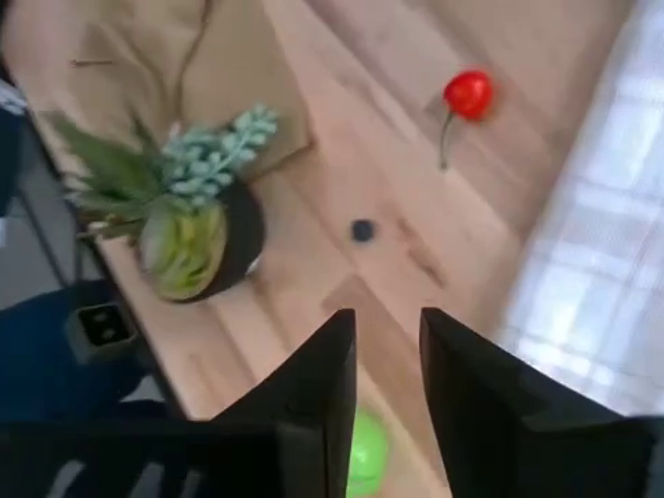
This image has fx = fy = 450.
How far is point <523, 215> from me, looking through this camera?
24.2 centimeters
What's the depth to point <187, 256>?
28.3 centimeters
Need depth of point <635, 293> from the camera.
19.3 centimeters
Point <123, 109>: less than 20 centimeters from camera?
No
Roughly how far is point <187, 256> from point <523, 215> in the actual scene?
20.0 centimeters
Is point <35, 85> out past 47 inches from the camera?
No
